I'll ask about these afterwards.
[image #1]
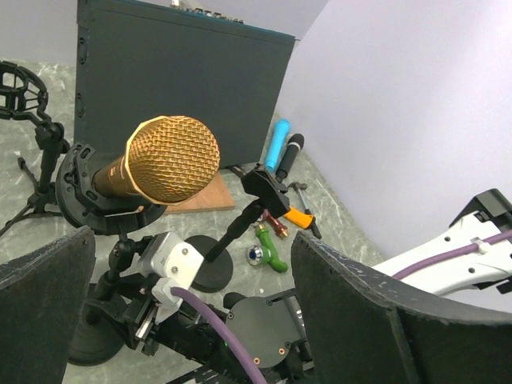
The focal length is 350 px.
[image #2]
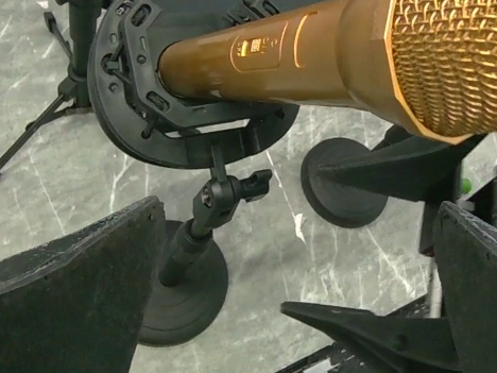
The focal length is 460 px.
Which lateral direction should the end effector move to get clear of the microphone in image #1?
right
